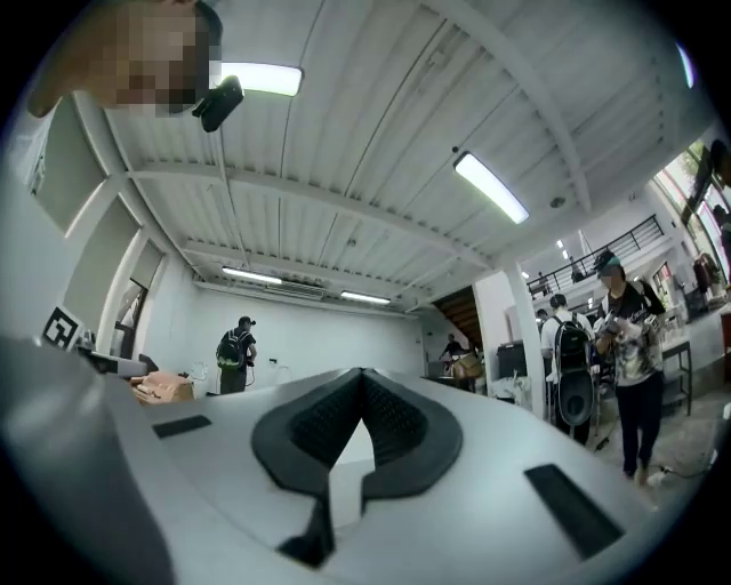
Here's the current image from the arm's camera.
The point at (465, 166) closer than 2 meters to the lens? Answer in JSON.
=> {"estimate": true}
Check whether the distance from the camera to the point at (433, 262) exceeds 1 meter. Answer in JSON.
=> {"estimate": true}
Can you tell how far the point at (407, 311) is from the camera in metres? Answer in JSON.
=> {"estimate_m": 4.55}
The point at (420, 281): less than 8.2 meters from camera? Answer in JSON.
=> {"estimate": true}
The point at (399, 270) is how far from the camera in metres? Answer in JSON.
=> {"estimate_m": 3.21}
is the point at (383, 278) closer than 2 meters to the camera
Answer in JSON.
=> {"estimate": false}
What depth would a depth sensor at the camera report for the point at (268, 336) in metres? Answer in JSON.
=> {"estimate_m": 3.60}
